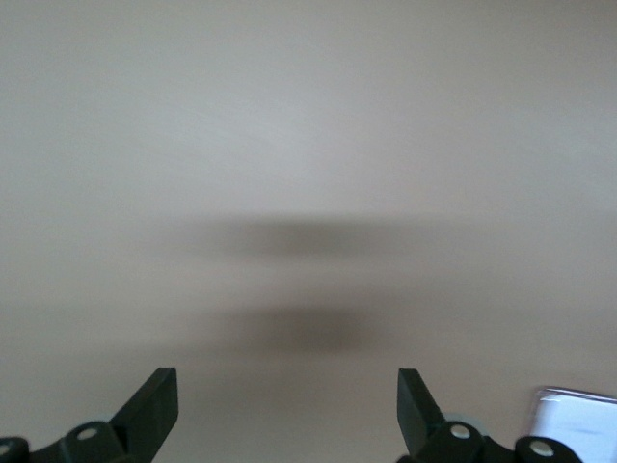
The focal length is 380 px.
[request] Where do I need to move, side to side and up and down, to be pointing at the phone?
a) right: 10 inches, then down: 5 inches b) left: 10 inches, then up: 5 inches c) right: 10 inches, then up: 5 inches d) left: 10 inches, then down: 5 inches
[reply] a
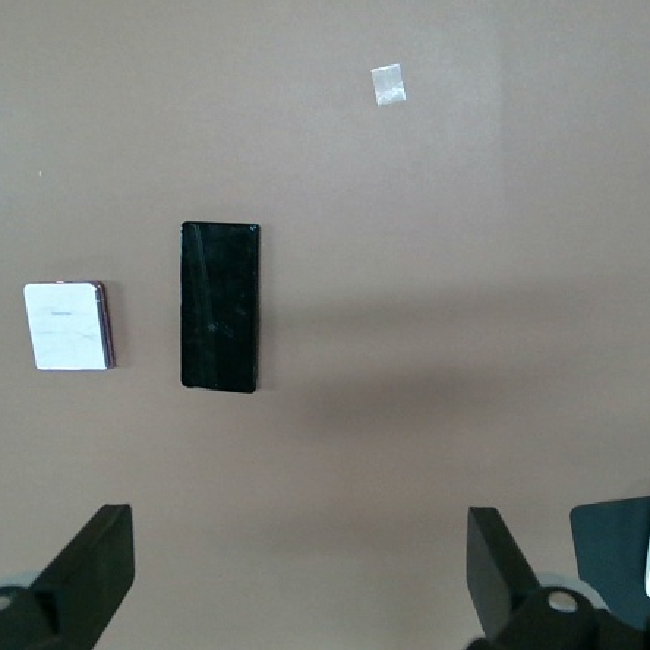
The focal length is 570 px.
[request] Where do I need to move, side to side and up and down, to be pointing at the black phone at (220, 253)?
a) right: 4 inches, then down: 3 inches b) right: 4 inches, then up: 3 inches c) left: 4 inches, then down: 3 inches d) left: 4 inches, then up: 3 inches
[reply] d
